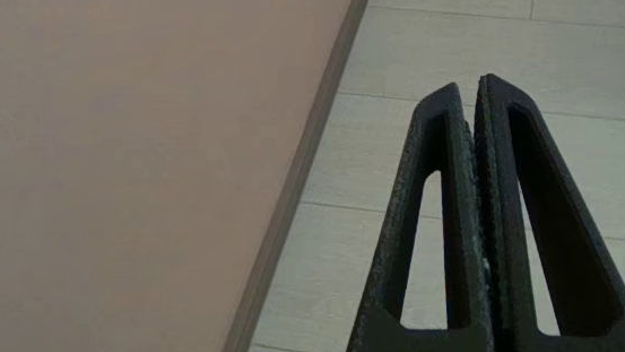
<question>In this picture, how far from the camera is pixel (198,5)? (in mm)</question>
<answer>628 millimetres</answer>
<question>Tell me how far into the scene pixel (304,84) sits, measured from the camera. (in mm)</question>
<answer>939 millimetres</answer>
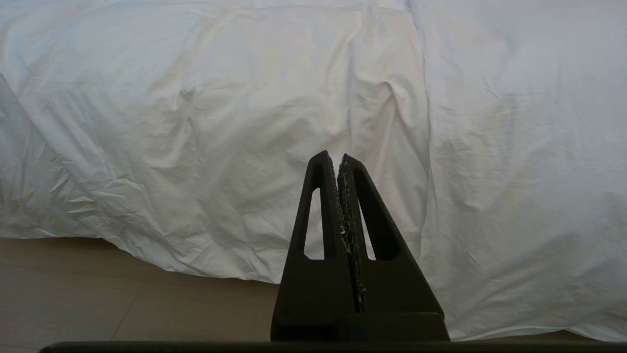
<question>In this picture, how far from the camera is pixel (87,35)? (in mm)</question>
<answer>578 millimetres</answer>
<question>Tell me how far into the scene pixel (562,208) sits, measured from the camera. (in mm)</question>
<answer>410 millimetres</answer>
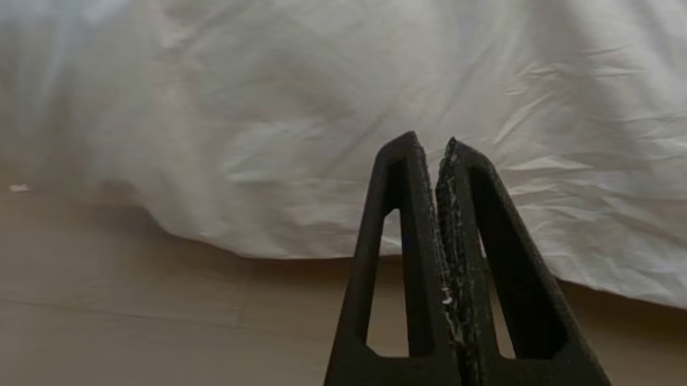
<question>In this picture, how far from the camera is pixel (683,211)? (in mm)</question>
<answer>525 millimetres</answer>
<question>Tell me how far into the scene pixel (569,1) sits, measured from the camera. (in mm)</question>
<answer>481 millimetres</answer>
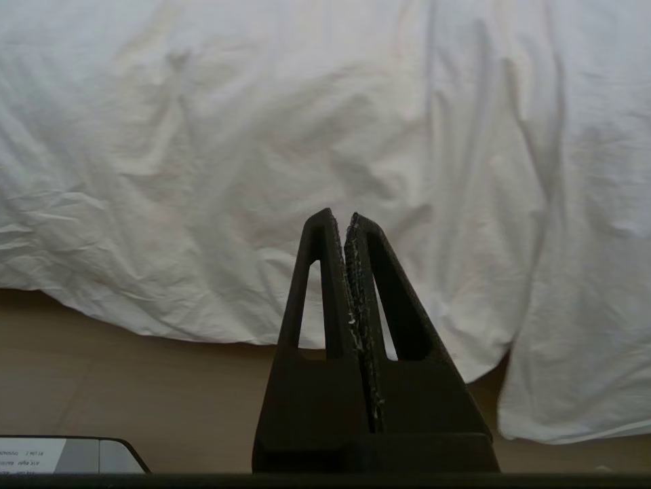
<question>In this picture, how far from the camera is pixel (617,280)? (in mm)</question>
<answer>435 millimetres</answer>
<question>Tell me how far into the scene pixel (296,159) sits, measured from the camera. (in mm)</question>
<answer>463 millimetres</answer>
